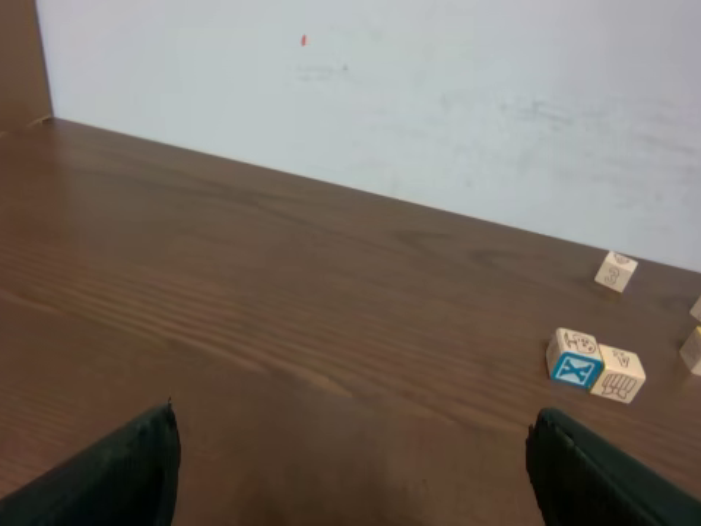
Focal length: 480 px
**Question:** Tell me the distance from the viewpoint to point (222,38). A rough figure will do. Tell me briefly.
**Answer:** 58 centimetres.

**Question:** what is distance of point (284,281) to the camera
A rough figure will do. Tell me briefly.
**Answer:** 43 centimetres, roughly.

**Question:** Need the closer of point (424,414) and point (89,440) to the camera. Tell me briefly.
**Answer:** Point (89,440) is closer to the camera.

**Question:** In this picture, how far from the camera is point (501,65)? A rough figure will do. Tell me briefly.
**Answer:** That's 52 centimetres.

